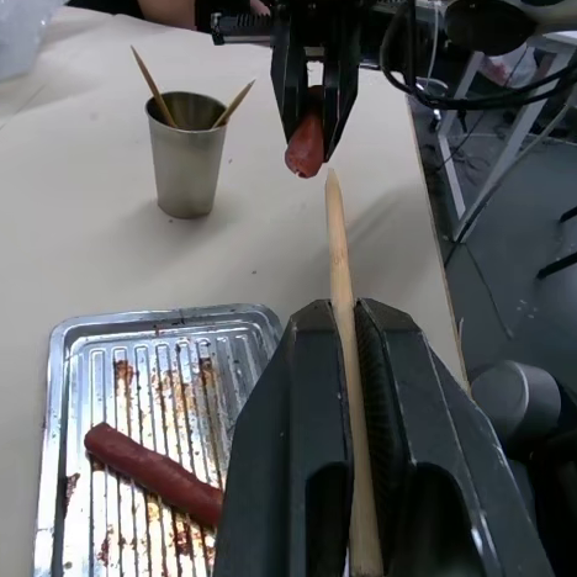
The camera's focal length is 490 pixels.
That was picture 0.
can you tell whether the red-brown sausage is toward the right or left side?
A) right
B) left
B
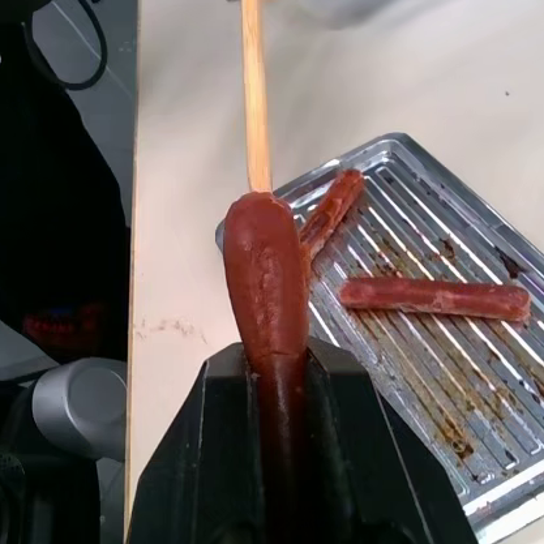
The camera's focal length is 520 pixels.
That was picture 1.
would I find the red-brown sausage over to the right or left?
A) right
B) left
A
